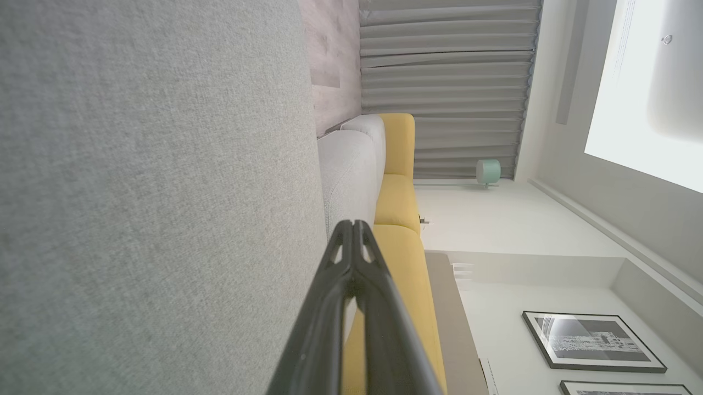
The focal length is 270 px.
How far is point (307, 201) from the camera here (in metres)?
0.328

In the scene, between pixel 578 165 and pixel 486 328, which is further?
pixel 578 165

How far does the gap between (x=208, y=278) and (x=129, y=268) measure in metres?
0.050

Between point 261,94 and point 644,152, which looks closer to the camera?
point 261,94

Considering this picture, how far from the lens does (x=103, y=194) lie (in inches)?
4.06

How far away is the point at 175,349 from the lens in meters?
0.138

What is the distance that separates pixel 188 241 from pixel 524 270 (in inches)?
91.17

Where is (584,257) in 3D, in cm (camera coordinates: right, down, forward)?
(166.5, 33.9, 186.1)

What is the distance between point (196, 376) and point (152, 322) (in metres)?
0.051

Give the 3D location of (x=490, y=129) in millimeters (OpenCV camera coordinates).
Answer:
(1769, -1026, 3382)

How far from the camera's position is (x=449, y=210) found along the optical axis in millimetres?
2697

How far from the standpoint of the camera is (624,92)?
2167 millimetres

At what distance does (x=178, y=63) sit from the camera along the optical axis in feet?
0.450

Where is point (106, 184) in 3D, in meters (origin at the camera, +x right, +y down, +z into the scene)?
(-0.098, -0.010, 0.104)

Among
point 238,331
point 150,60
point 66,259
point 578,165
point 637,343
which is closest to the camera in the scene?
point 66,259

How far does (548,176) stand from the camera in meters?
3.196

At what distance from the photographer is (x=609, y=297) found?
6.010ft

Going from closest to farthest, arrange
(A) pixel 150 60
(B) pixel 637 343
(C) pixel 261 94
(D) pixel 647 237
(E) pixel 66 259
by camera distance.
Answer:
1. (E) pixel 66 259
2. (A) pixel 150 60
3. (C) pixel 261 94
4. (B) pixel 637 343
5. (D) pixel 647 237

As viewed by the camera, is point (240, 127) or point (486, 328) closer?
point (240, 127)

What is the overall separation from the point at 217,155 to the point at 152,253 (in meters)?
0.069

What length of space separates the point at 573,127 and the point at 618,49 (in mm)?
791

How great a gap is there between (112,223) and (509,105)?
3952mm

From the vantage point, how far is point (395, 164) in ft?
9.269
